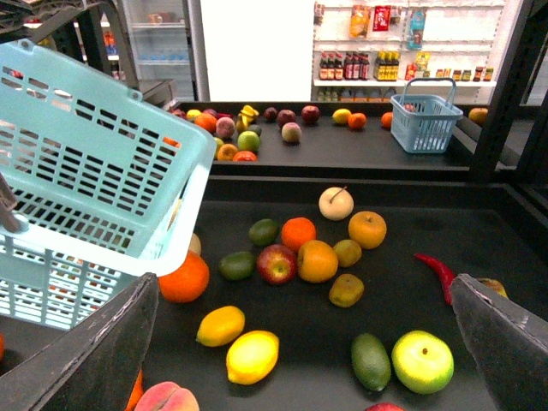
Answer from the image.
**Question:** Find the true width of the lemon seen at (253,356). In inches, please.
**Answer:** 3.1 inches

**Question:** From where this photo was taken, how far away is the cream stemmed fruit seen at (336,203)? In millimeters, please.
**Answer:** 882 millimeters

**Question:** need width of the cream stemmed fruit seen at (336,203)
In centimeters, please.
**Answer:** 8.9 centimeters

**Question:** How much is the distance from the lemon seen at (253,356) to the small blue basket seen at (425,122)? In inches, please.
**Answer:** 43.8 inches

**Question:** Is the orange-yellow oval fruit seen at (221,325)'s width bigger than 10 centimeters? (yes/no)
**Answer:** no

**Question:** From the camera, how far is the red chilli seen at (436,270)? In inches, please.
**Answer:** 28.8 inches

